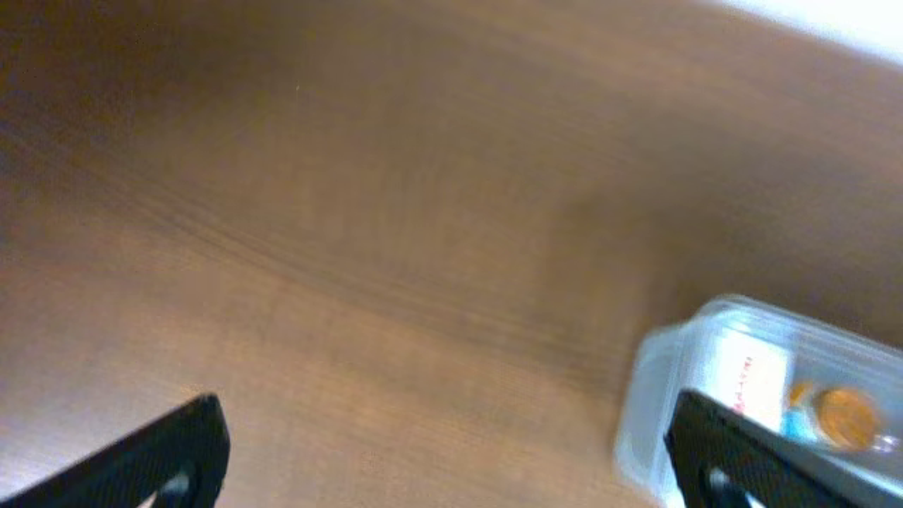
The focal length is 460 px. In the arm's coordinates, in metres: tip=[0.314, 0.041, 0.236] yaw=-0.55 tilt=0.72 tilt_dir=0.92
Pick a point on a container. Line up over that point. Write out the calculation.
Container: pixel (788, 369)
Going straight down, the gripper lands at: (423, 390)
Gap right in the image: about 0.250 m
Gap up in the image: about 0.015 m
Image right, in the arm's axes = (cos(yaw), sin(yaw)) = (cos(-0.55), sin(-0.55)) = (0.853, -0.523)
Image up, in the arm's axes = (-sin(yaw), cos(yaw)) = (0.523, 0.853)
Move = gap right * image right + gap up * image up = 0.250 * (0.853, -0.523) + 0.015 * (0.523, 0.853) = (0.221, -0.118) m
New position = tip + move = (0.314, 0.041) + (0.221, -0.118) = (0.535, -0.077) m
Distance to move = sqrt(0.221^2 + (-0.118)^2) = 0.251 m
Lined up before the move (within 0.02 m)? 0.251 >= 0.02, so no
